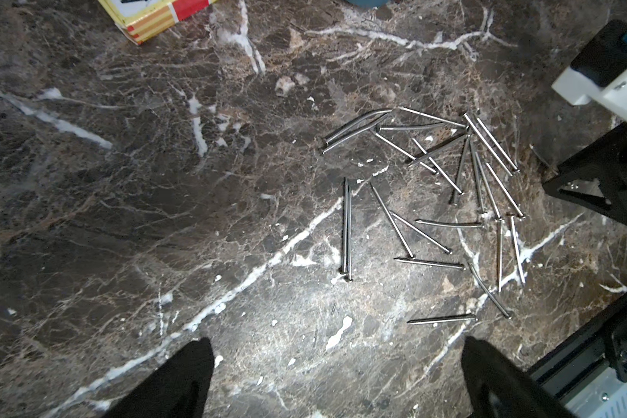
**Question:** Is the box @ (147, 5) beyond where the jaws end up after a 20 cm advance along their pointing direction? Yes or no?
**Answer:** No

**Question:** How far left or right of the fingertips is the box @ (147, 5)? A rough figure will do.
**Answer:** 12 cm left

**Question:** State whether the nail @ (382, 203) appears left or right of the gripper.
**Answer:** Right

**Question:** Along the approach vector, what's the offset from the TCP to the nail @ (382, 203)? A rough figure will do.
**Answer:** 14 cm

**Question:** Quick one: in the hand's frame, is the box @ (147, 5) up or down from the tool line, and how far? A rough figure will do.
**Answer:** 12 cm up

